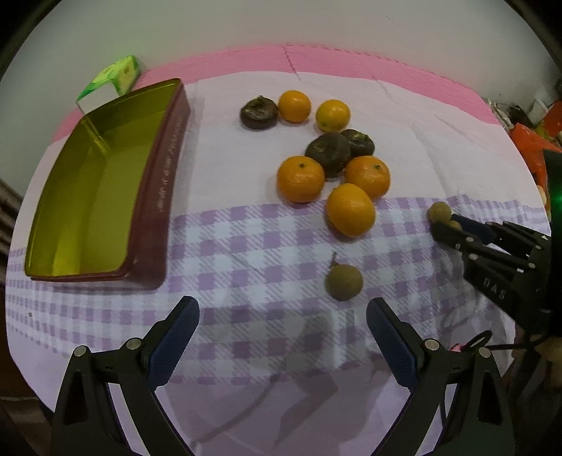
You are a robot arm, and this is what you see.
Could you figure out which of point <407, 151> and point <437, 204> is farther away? Point <407, 151>
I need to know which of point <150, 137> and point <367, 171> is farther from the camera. Point <150, 137>
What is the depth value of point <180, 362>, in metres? About 0.127 m
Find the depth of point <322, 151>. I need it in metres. About 0.173 m
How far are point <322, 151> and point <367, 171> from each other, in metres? About 0.042 m
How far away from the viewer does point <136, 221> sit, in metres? About 0.115 m
